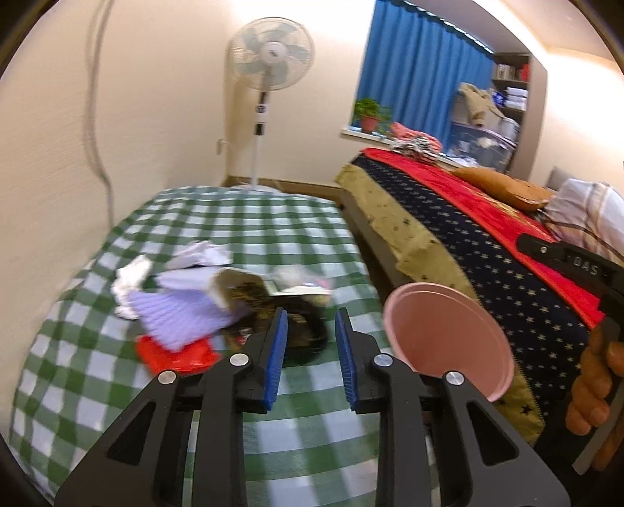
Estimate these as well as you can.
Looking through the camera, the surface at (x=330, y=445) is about 0.159 meters away.
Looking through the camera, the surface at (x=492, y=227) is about 0.392 meters away.
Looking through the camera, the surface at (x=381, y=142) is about 1.542 meters away.
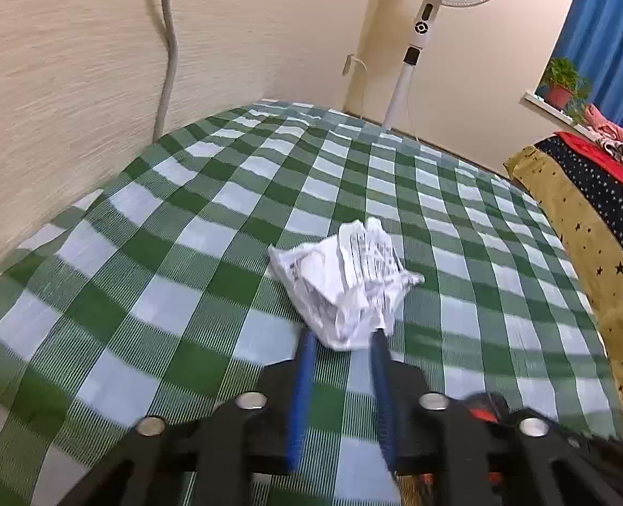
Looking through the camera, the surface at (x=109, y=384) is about 0.123 meters away.
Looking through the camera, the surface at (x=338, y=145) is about 0.401 meters away.
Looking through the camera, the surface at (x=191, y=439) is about 0.065 meters away.
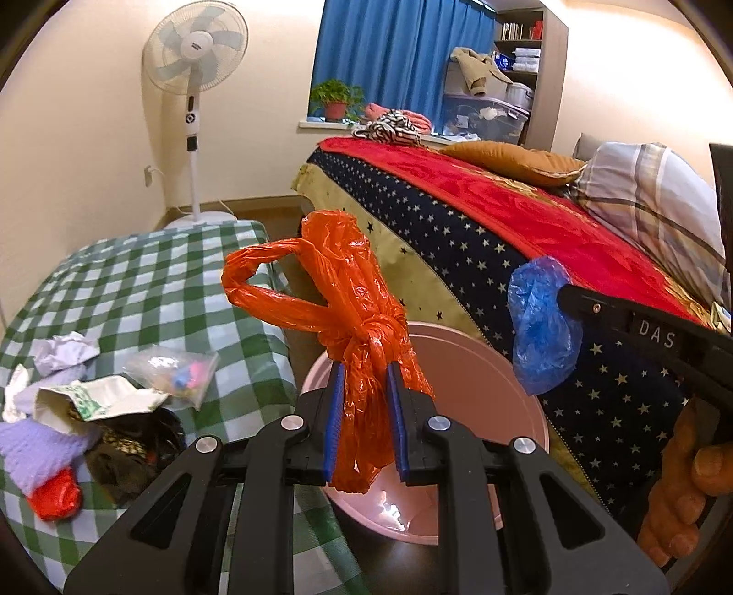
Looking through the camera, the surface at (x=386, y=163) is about 0.551 meters away.
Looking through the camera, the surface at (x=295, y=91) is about 1.131 meters away.
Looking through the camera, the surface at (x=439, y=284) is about 0.392 meters away.
